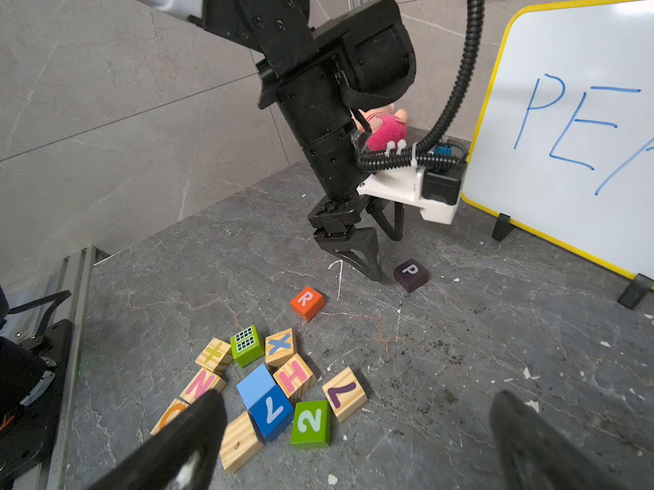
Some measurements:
Assuming x increases rightward, does the whiteboard at column 609, row 167 have a smaller x-coordinate than the image's centre pixel?
No.

If this photo were placed immediately to the right of another photo, would the whiteboard at column 609, row 167 be closer to the join than to this photo's outer edge?
No.

